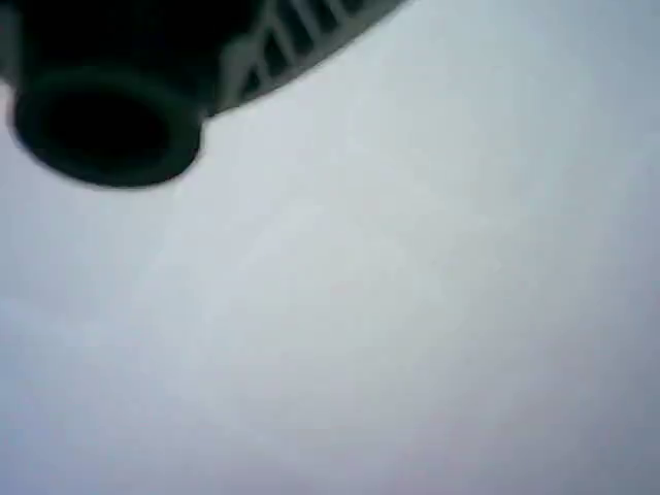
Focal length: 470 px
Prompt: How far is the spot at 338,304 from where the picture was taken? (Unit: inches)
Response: roughly 10.2 inches

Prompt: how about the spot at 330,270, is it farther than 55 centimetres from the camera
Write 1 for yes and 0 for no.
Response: 0

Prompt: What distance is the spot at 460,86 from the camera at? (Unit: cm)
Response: roughly 25.6 centimetres

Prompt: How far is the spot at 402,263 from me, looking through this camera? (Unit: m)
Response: roughly 0.260 metres

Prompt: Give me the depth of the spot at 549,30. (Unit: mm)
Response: roughly 258 millimetres

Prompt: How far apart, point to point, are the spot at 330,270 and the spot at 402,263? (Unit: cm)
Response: roughly 4.0 centimetres

